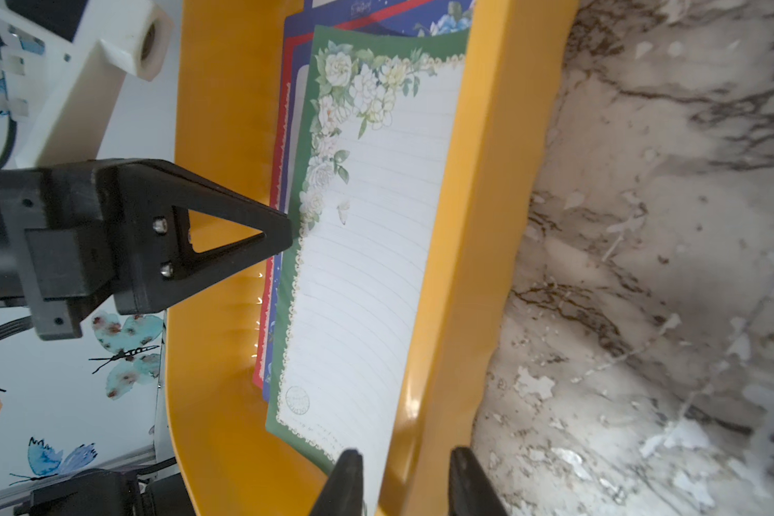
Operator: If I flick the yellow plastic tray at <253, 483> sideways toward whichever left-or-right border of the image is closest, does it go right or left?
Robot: left
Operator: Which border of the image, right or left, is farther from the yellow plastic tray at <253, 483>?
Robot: right
